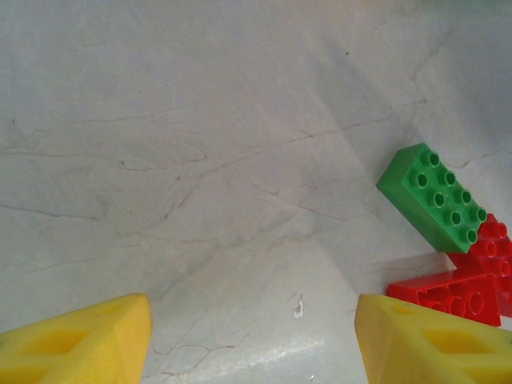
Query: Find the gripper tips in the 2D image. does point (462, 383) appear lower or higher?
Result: Lower.
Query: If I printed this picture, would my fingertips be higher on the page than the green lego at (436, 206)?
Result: No.
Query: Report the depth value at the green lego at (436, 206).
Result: 0.172 m.
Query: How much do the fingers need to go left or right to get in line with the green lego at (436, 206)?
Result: 0.101 m right.
